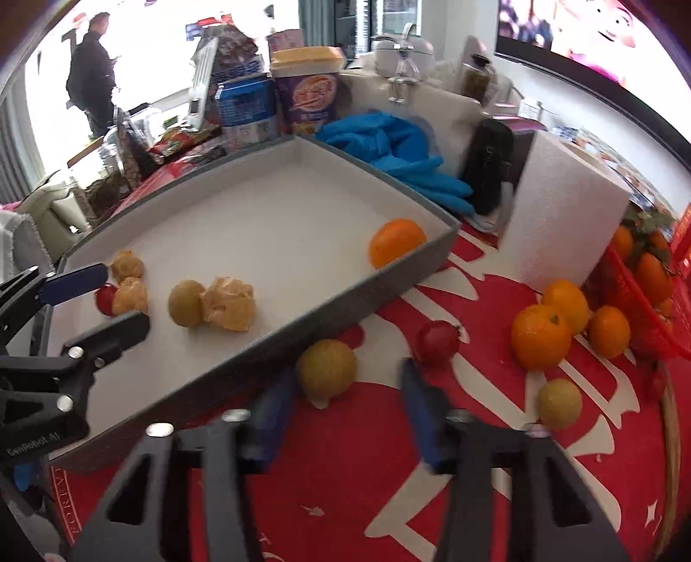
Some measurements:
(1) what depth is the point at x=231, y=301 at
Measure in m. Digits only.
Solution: 0.127
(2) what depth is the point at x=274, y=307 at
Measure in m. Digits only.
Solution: 0.150
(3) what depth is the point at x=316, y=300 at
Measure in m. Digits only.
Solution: 0.153
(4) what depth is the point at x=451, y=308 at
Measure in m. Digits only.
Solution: 0.152
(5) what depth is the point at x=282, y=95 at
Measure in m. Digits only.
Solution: 0.215
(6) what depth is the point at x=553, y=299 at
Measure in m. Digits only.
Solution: 0.125
